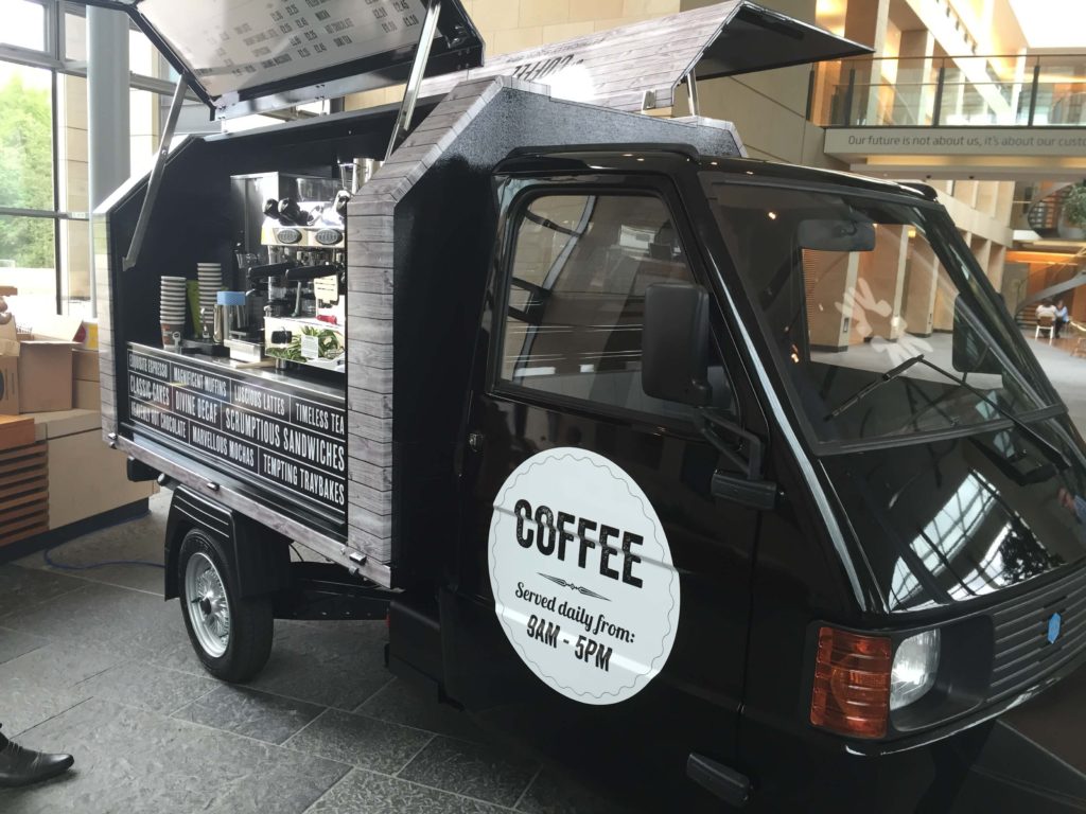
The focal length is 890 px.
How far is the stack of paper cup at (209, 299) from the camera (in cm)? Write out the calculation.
Edges: (209, 262), (211, 334)
True size ~ 37.6 cm
Size in pixels = sqrt((211 - 209)**2 + (334 - 262)**2) = 72 px
Depth = focal length * true size / size in pixels = 890 * 37.6 / 72 = 464.8 cm
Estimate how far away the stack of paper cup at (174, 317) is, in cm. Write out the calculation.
Edges: (172, 276), (172, 349)
True size ~ 36.9 cm
Size in pixels = 349 - 276 = 73 px
Depth = focal length * true size / size in pixels = 890 * 36.9 / 73 = 449.9 cm
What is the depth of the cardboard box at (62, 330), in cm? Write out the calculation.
Edges: (31, 325), (85, 331)
True size ~ 34.9 cm
Size in pixels = sqrt((85 - 31)**2 + (331 - 325)**2) = 54 px
Depth = focal length * true size / size in pixels = 890 * 34.9 / 54 = 575.2 cm
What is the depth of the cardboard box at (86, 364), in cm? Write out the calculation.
Edges: (86, 348), (86, 380)
True size ~ 20.1 cm
Size in pixels = 380 - 348 = 32 px
Depth = focal length * true size / size in pixels = 890 * 20.1 / 32 = 559.0 cm
